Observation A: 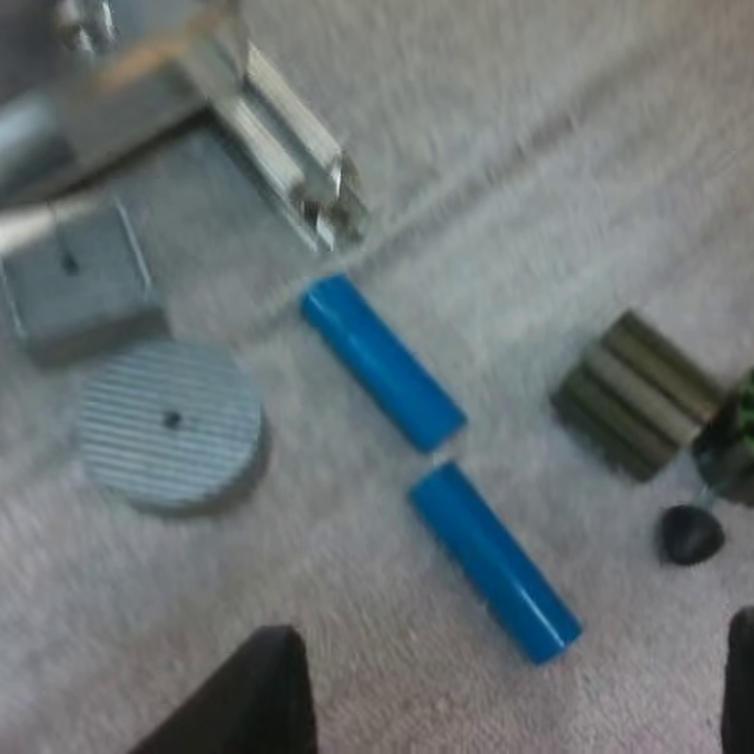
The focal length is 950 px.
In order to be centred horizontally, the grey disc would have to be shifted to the right.
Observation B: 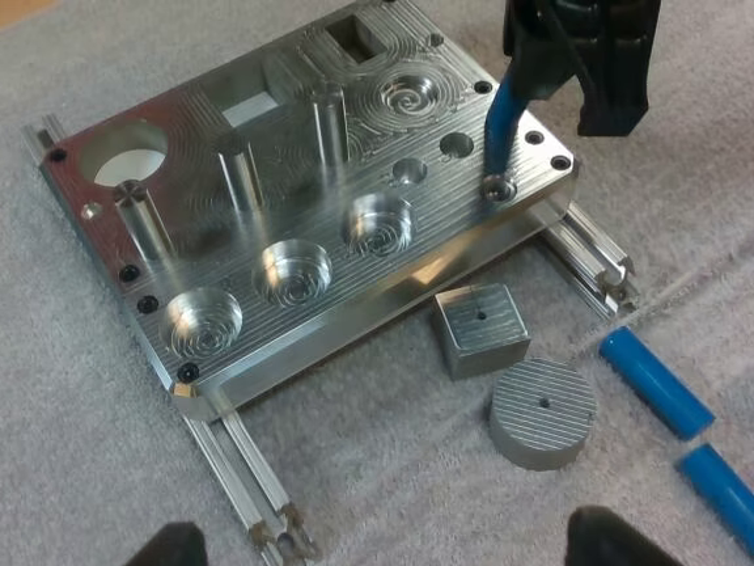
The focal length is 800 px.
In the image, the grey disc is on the right.
